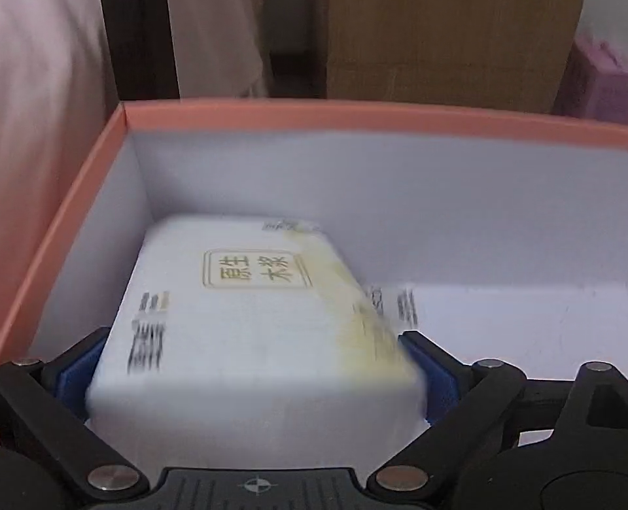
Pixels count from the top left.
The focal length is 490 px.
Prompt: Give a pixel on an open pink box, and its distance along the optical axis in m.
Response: (393, 124), 0.20 m

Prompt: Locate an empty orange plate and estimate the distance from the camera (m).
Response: This image doesn't seem to have an empty orange plate in it.

